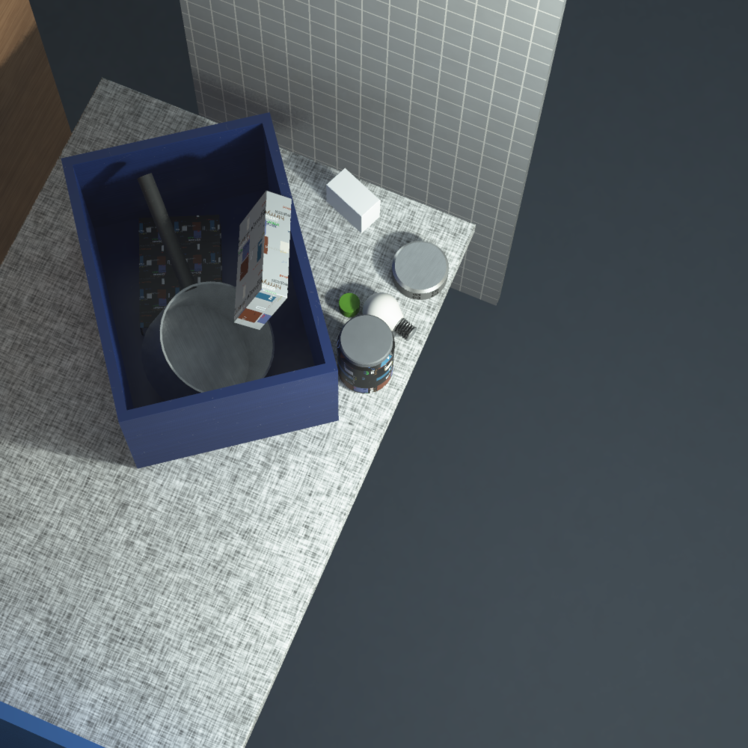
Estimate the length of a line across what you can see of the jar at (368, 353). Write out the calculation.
Real size ≈ 8.0 cm
Edges: (337, 353), (393, 353)
Size in pixels = 393 - 337 = 56 px
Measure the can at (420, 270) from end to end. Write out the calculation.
Real size ≈ 8.9 cm
Edges: (420, 241), (420, 299)
Size in pixels = 299 - 241 = 58 px
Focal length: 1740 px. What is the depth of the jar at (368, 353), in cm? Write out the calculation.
Depth = focal length · real size / size in pixels = 1740 · 8.0 / 56 = 248.6 cm
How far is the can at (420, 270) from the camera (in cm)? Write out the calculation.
Depth = focal length · real size / size in pixels = 1740 · 8.9 / 58 = 267.0 cm
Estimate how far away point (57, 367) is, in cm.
256.4
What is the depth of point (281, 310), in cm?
259.6
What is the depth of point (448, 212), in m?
3.31
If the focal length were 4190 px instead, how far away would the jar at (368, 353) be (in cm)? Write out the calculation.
Depth = focal length · real size / size in pixels = 4190 · 8.0 / 56 = 598.6 cm
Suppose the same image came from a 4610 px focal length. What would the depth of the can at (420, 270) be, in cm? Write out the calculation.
Depth = focal length · real size / size in pixels = 4610 · 8.9 / 58 = 707.4 cm
